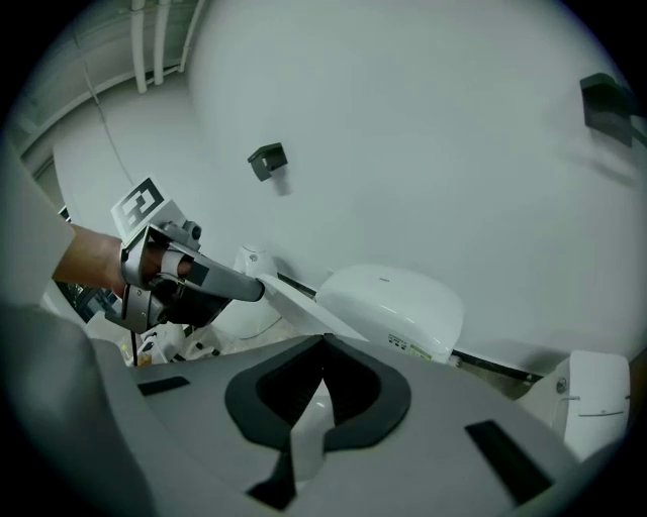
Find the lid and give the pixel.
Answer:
(304, 308)

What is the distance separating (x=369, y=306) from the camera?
31.5 centimetres

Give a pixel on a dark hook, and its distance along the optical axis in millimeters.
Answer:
(268,159), 571 millimeters

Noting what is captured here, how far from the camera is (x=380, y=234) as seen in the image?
535 millimetres

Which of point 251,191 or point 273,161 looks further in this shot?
point 251,191

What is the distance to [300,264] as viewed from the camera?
3.650 ft

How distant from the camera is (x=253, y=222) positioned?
1247mm

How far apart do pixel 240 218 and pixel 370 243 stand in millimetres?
1391

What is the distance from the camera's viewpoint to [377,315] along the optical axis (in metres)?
0.31

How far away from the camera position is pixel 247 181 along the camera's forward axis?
0.92 metres

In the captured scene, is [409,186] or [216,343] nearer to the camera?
[409,186]

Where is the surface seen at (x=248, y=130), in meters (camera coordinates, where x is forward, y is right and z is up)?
(0.621, -0.410, 0.694)

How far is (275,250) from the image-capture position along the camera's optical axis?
1.29 metres

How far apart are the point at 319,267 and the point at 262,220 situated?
0.59 metres

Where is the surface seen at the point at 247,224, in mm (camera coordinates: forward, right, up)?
(1379, -758, 348)

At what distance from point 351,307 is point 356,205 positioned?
36.1 centimetres

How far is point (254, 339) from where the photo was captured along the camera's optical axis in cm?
107.5

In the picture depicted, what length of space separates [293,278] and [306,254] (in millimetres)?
496

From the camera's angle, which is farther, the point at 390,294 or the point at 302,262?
the point at 302,262
